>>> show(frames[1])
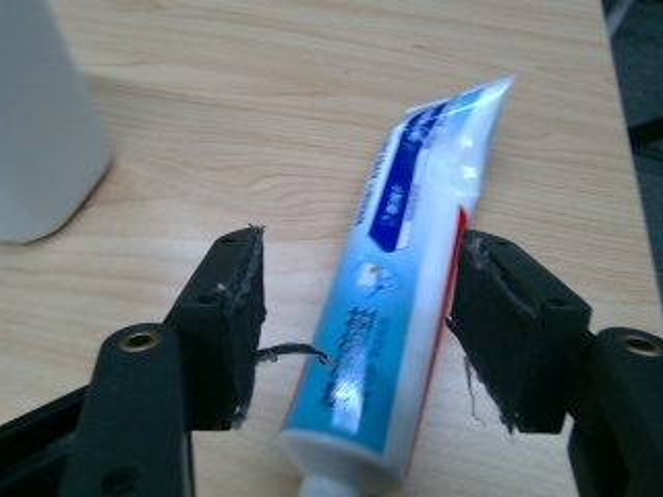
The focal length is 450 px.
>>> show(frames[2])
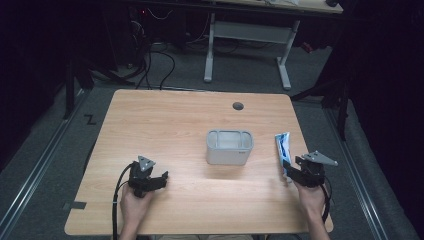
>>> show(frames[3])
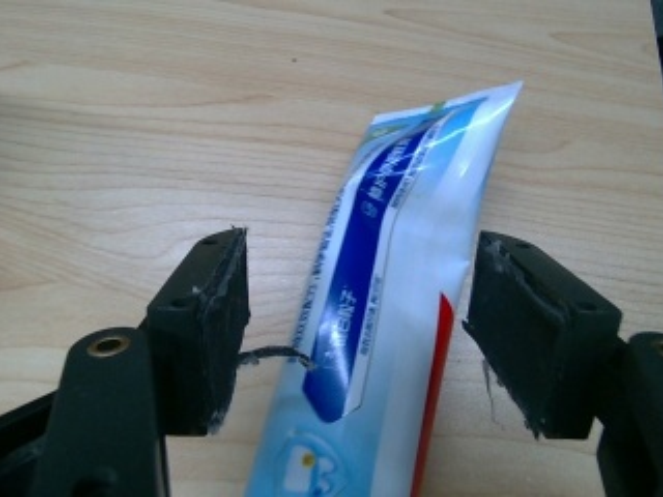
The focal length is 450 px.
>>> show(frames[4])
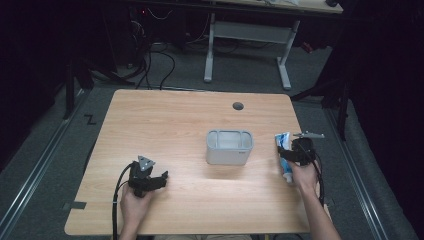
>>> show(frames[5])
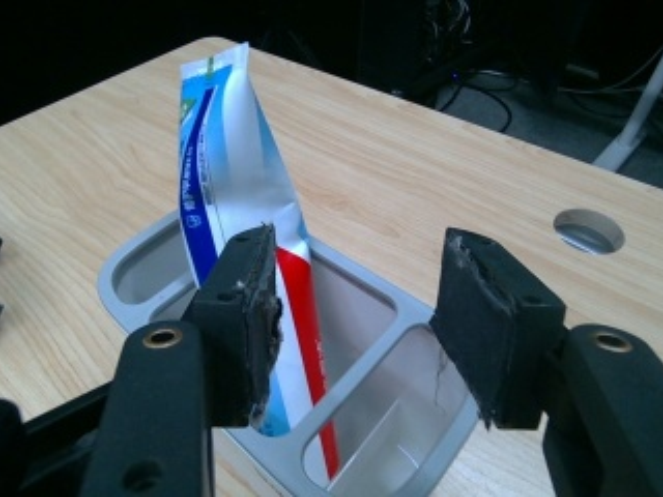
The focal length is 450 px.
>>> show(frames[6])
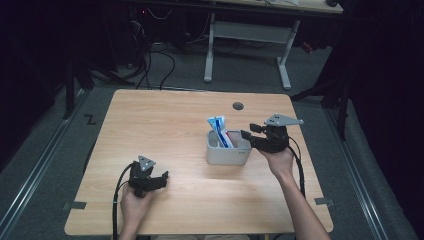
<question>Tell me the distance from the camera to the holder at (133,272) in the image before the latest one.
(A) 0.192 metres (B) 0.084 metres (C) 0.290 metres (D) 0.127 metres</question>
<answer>(A) 0.192 metres</answer>
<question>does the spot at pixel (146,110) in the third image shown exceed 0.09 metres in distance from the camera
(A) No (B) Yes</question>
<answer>(B) Yes</answer>
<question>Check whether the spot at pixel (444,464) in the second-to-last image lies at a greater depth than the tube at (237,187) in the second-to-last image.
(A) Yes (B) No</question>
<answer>(B) No</answer>
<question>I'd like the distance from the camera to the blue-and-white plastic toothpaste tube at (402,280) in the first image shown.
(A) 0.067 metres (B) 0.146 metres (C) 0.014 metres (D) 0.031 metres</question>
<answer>(B) 0.146 metres</answer>
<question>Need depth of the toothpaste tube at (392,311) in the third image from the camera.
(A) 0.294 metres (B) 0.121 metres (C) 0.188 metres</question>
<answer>(B) 0.121 metres</answer>
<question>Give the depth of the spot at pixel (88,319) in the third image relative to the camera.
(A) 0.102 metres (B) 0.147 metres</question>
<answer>(B) 0.147 metres</answer>
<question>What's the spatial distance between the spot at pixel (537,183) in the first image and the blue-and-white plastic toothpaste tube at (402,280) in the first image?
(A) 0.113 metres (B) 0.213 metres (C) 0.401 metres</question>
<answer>(A) 0.113 metres</answer>
